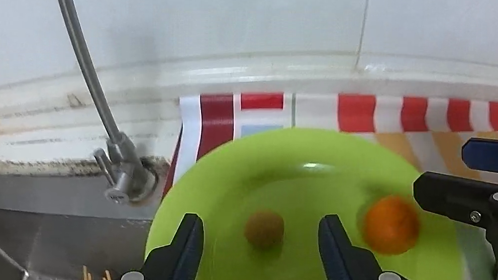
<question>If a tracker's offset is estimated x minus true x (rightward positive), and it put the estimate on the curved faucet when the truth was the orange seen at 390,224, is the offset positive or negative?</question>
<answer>negative</answer>
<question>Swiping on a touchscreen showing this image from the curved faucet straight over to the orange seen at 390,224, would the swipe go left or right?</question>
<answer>right</answer>
